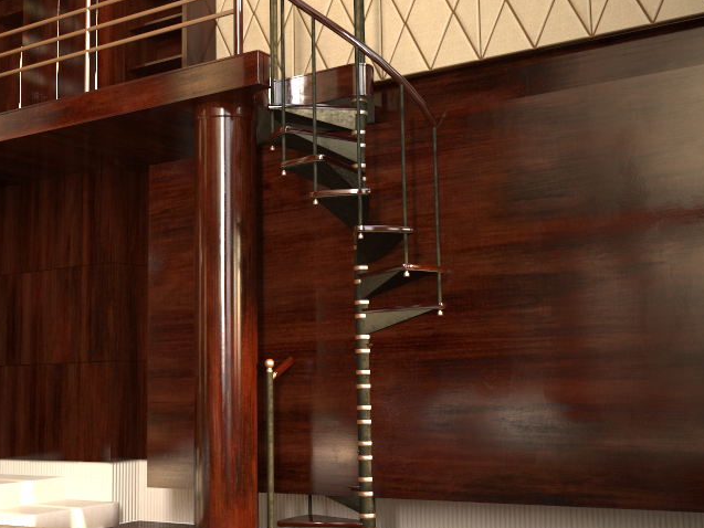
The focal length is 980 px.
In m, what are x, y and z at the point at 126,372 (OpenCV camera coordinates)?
(-1.40, 0.68, 6.14)

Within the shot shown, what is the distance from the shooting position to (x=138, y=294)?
6.28 meters

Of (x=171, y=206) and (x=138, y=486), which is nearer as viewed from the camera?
(x=171, y=206)

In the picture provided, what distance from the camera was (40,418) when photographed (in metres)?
6.34

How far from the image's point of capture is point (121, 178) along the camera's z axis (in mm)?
6239

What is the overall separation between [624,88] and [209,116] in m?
2.00

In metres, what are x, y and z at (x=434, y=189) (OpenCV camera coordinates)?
(0.39, -0.35, 4.54)

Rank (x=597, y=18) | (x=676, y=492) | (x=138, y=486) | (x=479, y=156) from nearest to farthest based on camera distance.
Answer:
1. (x=676, y=492)
2. (x=479, y=156)
3. (x=597, y=18)
4. (x=138, y=486)

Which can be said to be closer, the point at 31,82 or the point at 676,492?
the point at 676,492

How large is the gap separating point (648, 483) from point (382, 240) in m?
1.55

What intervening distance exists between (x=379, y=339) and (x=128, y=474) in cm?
230

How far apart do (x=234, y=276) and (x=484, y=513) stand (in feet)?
5.63

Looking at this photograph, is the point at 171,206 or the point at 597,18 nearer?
the point at 597,18

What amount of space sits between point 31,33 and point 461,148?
3.38 meters

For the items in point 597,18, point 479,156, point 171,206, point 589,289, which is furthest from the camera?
point 171,206

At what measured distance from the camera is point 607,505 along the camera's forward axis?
3982mm

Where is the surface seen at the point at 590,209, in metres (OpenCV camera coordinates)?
(1.02, -0.23, 4.14)

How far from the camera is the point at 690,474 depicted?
12.5 feet

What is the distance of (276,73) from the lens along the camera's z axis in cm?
509

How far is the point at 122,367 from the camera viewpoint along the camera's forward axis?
611 cm

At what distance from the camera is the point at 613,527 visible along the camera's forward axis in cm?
454

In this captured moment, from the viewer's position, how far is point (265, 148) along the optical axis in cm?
514

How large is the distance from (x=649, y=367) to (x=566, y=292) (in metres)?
0.47
